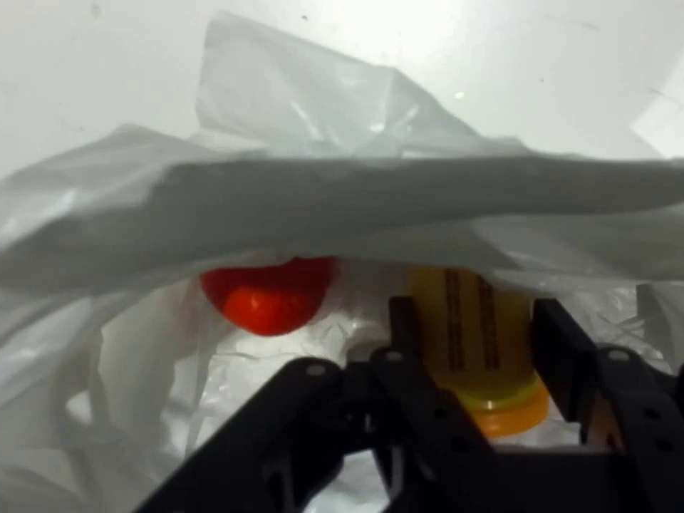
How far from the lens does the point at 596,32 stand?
0.16 meters

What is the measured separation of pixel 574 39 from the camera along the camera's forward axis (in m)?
0.16

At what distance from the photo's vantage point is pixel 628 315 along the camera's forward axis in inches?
6.99

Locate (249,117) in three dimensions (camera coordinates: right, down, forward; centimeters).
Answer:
(-3.2, -4.9, 18.7)

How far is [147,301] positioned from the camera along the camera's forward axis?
187 mm

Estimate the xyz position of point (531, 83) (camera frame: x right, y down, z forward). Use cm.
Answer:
(6.2, -5.7, 16.8)

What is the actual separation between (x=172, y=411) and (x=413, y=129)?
0.450 feet

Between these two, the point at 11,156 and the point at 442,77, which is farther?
the point at 11,156

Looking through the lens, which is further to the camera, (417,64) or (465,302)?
(417,64)

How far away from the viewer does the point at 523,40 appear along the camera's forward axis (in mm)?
166

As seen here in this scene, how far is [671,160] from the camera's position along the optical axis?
164mm

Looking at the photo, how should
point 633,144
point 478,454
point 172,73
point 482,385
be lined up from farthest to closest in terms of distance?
point 172,73 → point 633,144 → point 482,385 → point 478,454

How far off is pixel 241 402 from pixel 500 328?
0.354 ft

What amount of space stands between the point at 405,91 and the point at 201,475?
135 mm

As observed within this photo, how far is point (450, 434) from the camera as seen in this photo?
3.52 inches

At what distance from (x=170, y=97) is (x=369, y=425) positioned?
0.14 m

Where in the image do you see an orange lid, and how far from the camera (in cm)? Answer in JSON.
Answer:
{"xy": [517, 417], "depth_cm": 14.6}

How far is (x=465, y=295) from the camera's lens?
0.492 ft
